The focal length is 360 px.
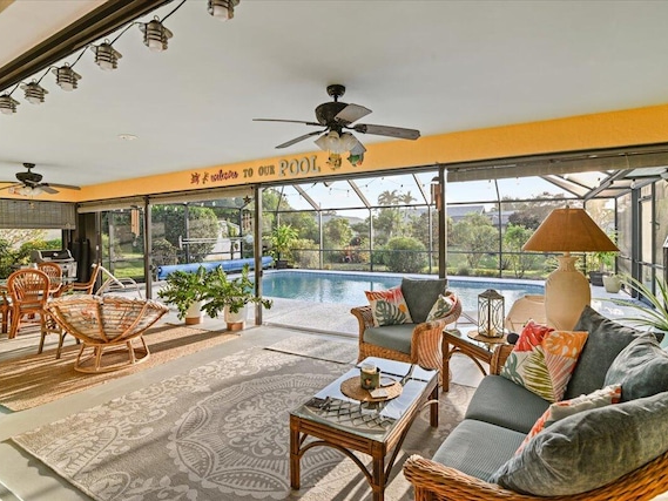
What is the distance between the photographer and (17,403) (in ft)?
9.83

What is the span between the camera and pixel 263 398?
296cm

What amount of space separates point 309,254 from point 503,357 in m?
9.97

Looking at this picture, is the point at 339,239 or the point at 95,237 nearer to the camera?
the point at 95,237

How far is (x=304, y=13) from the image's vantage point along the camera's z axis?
1825mm

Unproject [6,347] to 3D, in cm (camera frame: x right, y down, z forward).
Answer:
(-396, 118, 446)

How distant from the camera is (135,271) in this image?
9594 millimetres

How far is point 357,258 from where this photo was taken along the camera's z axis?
1135cm

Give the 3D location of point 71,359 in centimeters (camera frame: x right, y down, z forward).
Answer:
(-286, 119, 399)

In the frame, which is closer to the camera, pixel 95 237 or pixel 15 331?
pixel 15 331

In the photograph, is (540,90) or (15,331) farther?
(15,331)

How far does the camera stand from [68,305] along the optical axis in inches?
141

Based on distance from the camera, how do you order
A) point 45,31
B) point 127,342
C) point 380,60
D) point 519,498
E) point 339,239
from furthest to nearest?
point 339,239 > point 127,342 > point 380,60 > point 45,31 > point 519,498

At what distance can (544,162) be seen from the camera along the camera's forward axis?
3607mm

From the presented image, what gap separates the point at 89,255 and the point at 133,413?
7333 mm

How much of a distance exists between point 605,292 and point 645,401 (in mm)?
7989

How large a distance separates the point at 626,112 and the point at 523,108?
96cm

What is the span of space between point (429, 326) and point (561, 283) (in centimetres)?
102

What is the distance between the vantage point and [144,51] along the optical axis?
223 cm

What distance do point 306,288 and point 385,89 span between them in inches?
295

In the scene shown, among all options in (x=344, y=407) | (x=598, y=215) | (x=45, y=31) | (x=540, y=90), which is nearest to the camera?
(x=45, y=31)

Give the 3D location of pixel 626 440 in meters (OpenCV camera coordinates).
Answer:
(0.76, 0.49, 0.89)

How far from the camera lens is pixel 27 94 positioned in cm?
212
